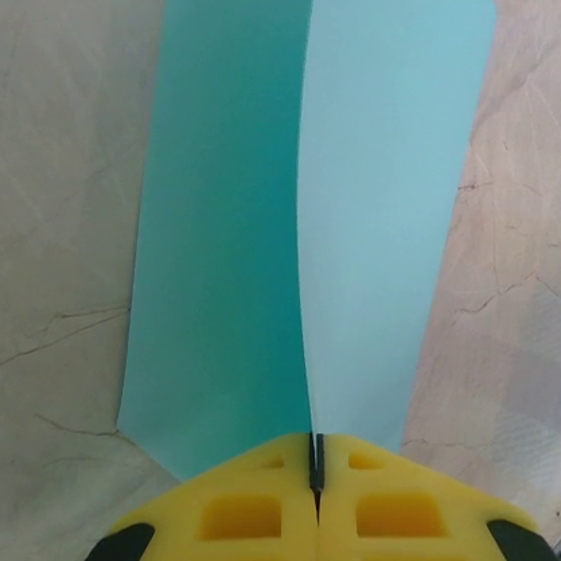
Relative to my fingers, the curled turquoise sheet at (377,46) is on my right.
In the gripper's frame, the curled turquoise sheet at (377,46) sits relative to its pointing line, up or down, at 6.4 cm up.
